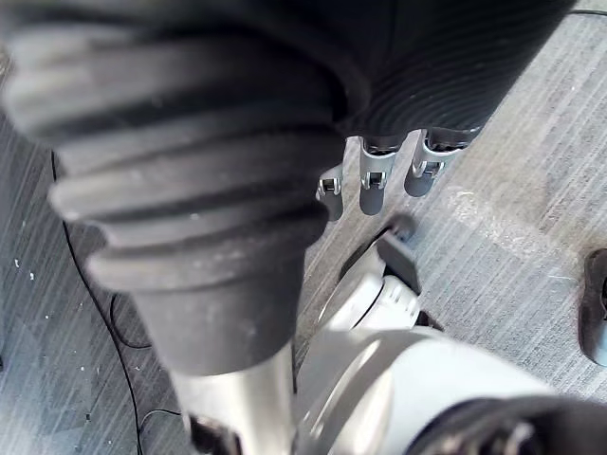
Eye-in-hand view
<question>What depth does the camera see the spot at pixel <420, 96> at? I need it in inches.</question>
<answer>I'd say 3.1 in.</answer>
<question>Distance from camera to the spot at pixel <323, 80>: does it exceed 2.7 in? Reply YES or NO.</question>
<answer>NO</answer>
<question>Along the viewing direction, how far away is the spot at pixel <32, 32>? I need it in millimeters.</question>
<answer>Depth: 38 mm.</answer>
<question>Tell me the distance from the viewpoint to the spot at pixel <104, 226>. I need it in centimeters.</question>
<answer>About 5.1 cm.</answer>
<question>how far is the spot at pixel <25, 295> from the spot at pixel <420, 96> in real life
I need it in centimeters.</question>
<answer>Somewhere around 135.0 cm.</answer>
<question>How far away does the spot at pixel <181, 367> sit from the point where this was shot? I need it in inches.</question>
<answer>2.3 in or so.</answer>
